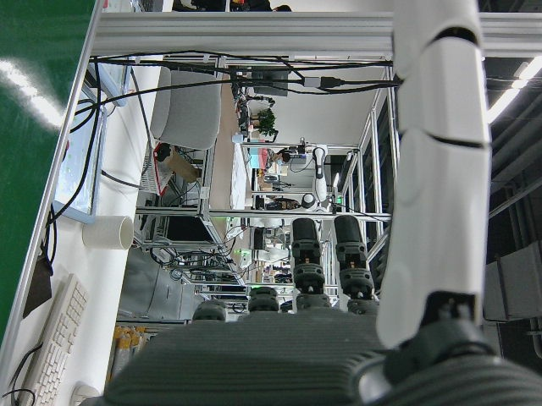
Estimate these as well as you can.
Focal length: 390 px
Q1. Does the camera see pixel 177,108 at a greater distance than pixel 474,234? Return JSON.
A1. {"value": true}

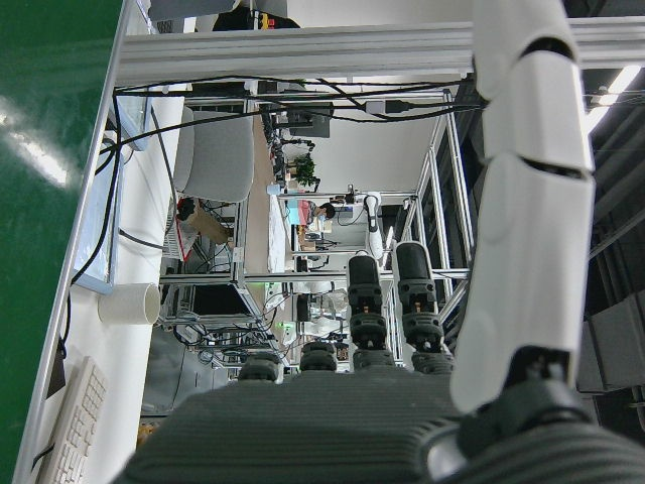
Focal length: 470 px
Q2. Does the camera see pixel 567,117 at a greater distance than pixel 583,41? Return JSON.
A2. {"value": false}

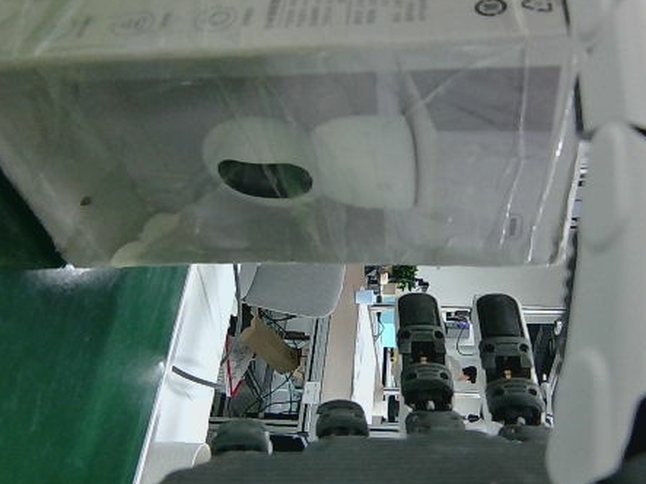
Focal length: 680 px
Q3. Does the camera see pixel 595,9 at a greater distance than pixel 41,156? Return JSON.
A3. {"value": false}

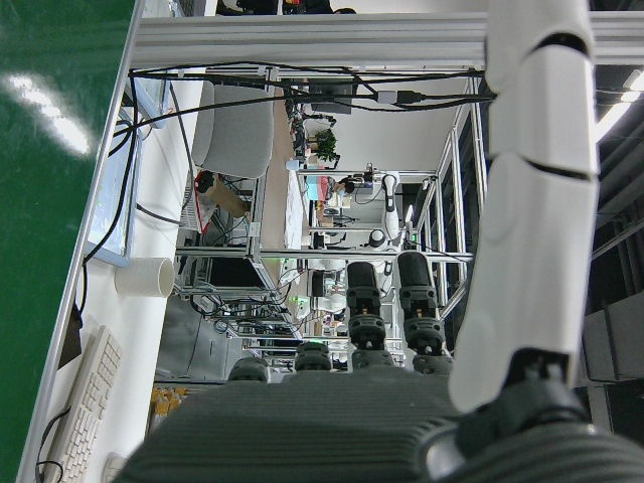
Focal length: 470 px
Q4. Does the camera see pixel 162,26 at a greater distance than pixel 564,424? Return JSON.
A4. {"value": true}

